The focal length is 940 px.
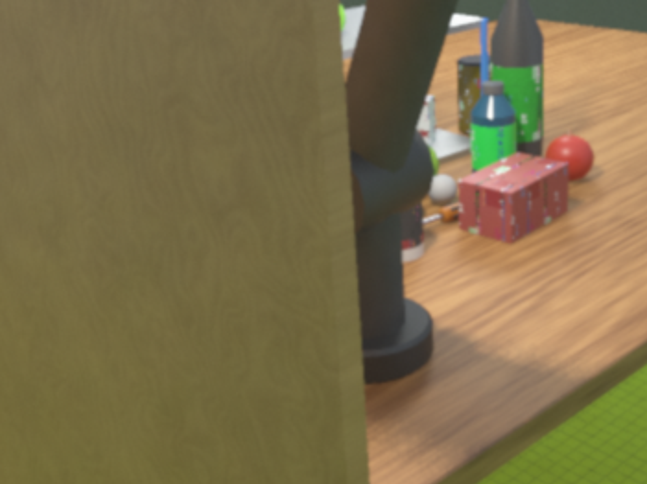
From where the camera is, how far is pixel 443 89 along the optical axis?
5.927 feet

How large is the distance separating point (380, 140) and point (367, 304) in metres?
0.161

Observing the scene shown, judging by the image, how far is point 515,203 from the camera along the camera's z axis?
3.643 ft

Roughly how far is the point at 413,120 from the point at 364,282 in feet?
0.522

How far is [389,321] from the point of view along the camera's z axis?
2.874 feet

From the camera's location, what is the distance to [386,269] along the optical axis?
85.4 centimetres

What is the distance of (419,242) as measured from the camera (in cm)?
110.3

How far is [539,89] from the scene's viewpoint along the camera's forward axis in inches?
52.35

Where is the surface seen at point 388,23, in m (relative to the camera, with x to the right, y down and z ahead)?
(0.050, -0.171, 0.724)

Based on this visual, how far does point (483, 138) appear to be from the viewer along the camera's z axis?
1300 millimetres

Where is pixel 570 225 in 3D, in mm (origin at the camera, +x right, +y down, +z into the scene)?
(307, -20, 1165)

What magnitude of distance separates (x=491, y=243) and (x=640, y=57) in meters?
1.005

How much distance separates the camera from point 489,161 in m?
1.310

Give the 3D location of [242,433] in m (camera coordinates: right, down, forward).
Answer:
(-0.063, 0.149, 0.755)

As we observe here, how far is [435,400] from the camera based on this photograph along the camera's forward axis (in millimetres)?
839
